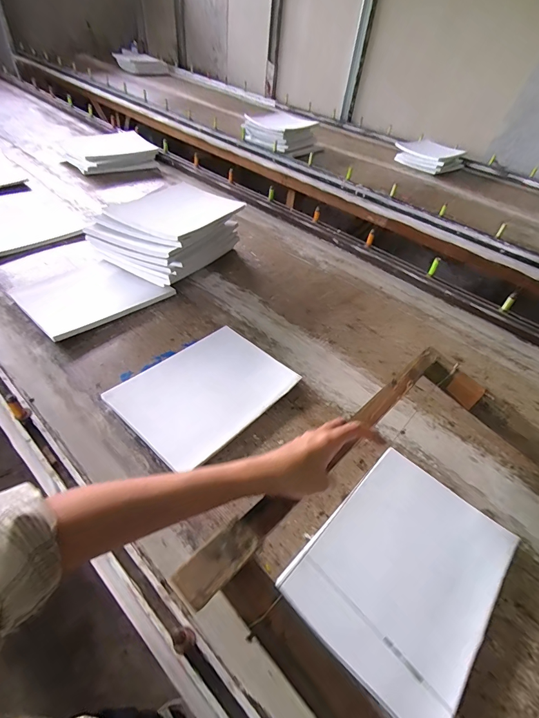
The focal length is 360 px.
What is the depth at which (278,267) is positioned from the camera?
96.2 cm

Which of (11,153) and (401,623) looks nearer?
(401,623)

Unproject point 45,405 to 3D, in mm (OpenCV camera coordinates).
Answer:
(-375, 77, 605)

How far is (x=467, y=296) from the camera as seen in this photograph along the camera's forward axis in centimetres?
88.9

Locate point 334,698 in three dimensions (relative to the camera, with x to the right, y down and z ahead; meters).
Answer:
(0.047, 0.248, 0.264)

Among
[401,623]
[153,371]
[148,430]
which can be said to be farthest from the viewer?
[153,371]

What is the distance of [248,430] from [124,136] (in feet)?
5.247

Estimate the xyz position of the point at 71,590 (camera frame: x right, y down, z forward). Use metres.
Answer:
(-0.606, 0.708, 1.109)

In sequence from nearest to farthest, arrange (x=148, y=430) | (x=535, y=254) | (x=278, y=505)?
(x=278, y=505), (x=148, y=430), (x=535, y=254)

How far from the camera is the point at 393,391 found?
0.516 metres

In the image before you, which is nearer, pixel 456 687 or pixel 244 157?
pixel 456 687

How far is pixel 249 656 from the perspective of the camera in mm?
395

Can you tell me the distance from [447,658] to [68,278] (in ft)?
2.949

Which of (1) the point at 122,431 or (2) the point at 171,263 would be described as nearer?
(1) the point at 122,431

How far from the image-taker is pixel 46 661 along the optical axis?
1004 millimetres

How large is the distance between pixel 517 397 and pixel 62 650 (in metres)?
1.349

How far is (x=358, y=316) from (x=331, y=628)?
0.605 meters

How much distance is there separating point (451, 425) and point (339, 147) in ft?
5.719

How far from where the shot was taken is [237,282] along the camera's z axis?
0.892 meters

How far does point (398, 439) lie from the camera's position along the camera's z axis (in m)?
0.605

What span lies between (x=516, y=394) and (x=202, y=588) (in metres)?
0.704

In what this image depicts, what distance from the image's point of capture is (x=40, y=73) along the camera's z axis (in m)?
2.039

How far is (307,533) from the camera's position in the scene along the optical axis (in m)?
0.485
